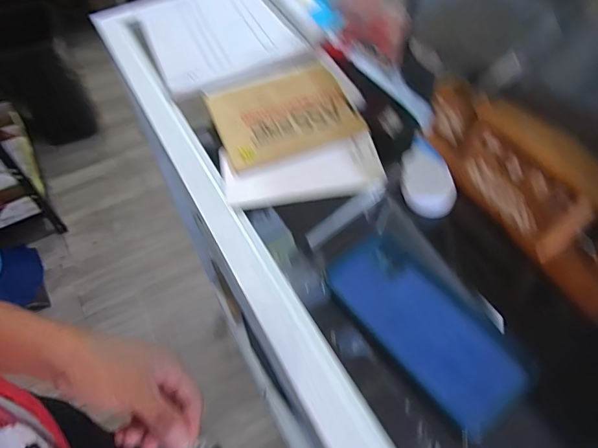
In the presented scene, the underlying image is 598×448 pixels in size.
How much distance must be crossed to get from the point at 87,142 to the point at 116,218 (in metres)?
0.49

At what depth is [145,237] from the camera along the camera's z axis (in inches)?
67.37

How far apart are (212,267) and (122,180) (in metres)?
0.93

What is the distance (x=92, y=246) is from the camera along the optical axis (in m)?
1.68

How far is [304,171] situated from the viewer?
43.8 centimetres

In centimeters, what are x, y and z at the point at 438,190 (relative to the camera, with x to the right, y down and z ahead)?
(13.2, -3.2, 40.3)

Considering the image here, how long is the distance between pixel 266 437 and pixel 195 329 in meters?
0.43

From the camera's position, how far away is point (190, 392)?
395mm

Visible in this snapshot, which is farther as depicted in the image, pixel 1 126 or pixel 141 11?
pixel 1 126

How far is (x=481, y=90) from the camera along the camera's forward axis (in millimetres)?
382

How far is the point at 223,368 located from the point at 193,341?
0.15 m

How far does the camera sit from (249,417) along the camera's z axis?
1.27m

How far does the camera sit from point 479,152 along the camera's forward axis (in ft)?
1.29

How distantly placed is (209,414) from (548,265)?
3.890 feet

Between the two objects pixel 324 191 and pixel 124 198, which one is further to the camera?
pixel 124 198

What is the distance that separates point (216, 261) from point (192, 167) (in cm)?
77.2

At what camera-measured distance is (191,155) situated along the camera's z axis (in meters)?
0.46

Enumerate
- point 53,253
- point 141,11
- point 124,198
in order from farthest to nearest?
1. point 124,198
2. point 53,253
3. point 141,11

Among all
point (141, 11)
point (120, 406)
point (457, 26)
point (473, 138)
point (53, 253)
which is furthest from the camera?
point (53, 253)

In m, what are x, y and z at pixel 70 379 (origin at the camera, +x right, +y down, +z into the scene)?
(-0.186, 0.127, 0.347)

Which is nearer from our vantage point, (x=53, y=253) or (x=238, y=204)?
(x=238, y=204)

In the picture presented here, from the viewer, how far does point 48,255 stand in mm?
1632

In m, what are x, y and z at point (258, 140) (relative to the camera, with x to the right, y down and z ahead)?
(-0.044, -0.093, 0.471)
